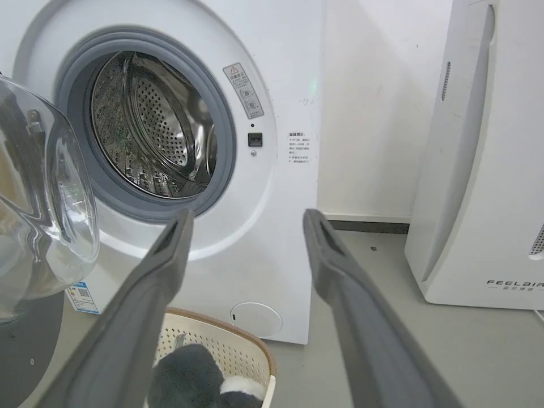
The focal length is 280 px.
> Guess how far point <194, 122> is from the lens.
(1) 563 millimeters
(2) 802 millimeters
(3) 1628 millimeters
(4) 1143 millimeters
2
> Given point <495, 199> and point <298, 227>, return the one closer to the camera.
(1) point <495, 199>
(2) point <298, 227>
2
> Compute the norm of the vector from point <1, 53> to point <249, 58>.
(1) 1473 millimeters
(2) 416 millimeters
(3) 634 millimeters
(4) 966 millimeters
2
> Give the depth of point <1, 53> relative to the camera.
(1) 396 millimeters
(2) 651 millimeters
1
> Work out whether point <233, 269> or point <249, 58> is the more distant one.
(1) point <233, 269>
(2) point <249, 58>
1
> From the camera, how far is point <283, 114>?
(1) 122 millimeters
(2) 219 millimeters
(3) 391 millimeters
3
